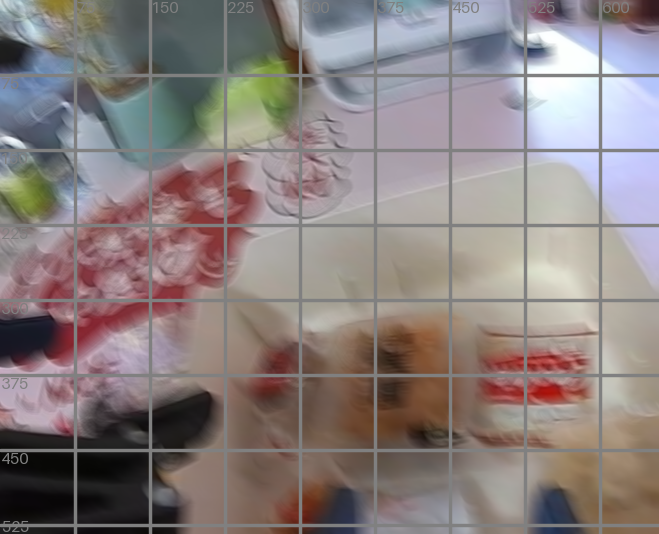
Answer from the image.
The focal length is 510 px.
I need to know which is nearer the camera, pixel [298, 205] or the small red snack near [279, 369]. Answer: the small red snack near [279, 369]
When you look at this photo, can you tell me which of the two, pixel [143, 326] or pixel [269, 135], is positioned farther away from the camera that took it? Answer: pixel [269, 135]
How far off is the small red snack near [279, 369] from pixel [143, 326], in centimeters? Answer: 16.1 cm
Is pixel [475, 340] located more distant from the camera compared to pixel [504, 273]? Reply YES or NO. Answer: NO
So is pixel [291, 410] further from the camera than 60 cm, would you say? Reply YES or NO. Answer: NO
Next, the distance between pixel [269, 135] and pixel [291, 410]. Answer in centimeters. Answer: 45.4 cm
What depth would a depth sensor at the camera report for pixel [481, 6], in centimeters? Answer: 51.2 cm
